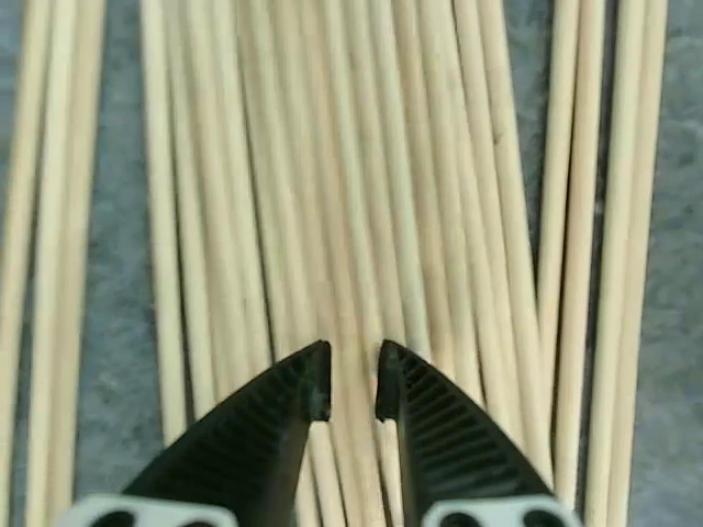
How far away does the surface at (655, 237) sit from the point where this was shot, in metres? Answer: I'd say 0.128m.
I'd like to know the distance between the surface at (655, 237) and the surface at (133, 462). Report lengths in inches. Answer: Somewhere around 5.9in.
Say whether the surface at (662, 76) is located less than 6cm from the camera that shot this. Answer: No
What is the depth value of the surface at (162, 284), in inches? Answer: It's 4.8in away.
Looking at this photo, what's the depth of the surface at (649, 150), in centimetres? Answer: About 12.4cm from the camera.
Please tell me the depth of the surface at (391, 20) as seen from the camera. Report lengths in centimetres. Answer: 12.0cm, roughly.
